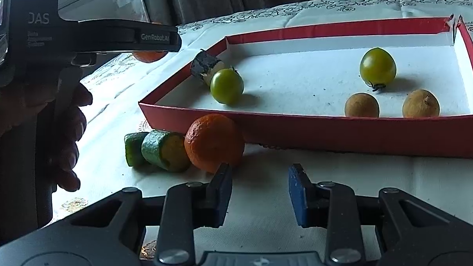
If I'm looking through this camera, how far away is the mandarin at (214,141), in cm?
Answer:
20.2 centimeters.
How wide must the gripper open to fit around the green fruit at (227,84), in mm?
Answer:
34 millimeters.
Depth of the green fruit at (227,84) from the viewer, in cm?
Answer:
29.1 centimeters.
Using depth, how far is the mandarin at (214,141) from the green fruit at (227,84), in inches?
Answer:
3.9 inches.
